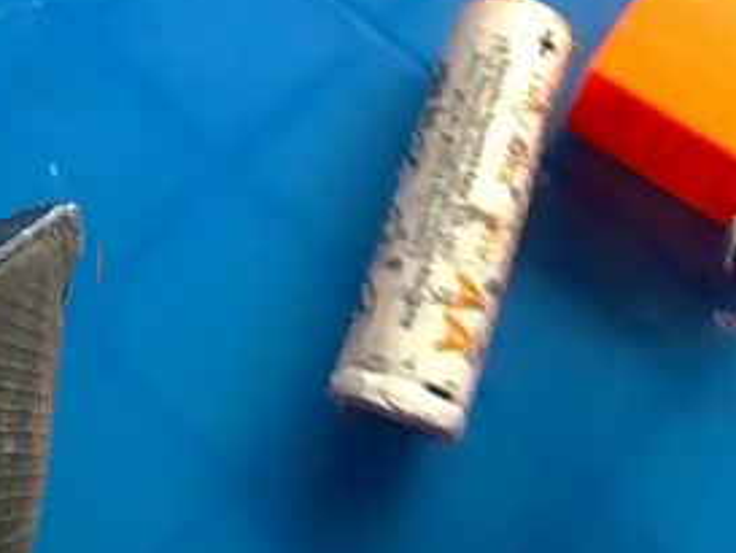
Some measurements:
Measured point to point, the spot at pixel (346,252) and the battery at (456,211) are 0.022 m apart.
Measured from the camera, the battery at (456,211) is 0.109 m away.
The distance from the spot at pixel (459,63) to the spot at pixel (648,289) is 0.034 m.
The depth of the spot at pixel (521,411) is 0.121 m.
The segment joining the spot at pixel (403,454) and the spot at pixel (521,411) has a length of 0.014 m.
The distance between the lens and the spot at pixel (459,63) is 0.115 m.
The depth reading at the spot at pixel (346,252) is 0.127 m.
